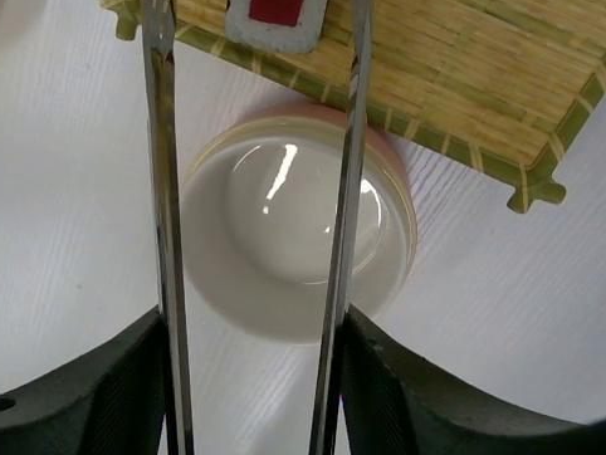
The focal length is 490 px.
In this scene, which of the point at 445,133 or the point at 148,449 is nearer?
the point at 148,449

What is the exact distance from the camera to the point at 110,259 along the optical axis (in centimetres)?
31.5

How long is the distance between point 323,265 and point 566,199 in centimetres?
12.6

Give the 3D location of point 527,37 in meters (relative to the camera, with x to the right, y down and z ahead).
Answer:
(0.095, -0.081, 0.216)

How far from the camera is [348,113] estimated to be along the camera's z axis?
22.8 cm

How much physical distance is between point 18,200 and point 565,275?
0.328 meters

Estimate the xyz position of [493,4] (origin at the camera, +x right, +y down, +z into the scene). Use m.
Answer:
(0.080, -0.094, 0.214)

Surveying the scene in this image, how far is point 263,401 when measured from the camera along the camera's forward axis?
351 millimetres

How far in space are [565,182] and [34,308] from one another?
34.9 centimetres

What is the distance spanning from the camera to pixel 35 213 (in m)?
0.307

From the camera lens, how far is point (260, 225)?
273 mm

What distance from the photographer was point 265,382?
342 mm

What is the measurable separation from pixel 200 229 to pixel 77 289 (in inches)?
5.70

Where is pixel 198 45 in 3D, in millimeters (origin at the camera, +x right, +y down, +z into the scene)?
(-49, -84, 227)

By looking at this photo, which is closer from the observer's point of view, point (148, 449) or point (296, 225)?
point (148, 449)

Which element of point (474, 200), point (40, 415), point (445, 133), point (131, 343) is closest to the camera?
point (40, 415)

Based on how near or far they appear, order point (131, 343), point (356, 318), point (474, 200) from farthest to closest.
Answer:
point (474, 200)
point (356, 318)
point (131, 343)

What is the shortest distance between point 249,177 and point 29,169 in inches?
5.76

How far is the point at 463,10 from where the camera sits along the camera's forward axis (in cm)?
21.7

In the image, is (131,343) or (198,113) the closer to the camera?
(131,343)

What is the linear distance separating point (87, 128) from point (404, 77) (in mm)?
176

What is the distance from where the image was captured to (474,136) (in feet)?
0.759

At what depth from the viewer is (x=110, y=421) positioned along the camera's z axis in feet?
0.253
